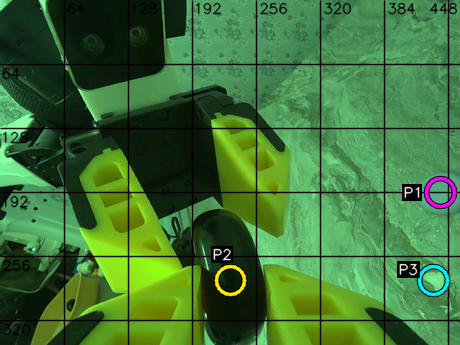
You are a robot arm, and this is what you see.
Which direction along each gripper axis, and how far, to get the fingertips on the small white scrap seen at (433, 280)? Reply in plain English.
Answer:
About 21.1 centimeters right, 15.4 centimeters down and 14.4 centimeters forward.
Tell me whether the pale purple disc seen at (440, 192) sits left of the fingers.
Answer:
no
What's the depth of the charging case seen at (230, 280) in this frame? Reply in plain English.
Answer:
Maybe 8.2 centimeters.
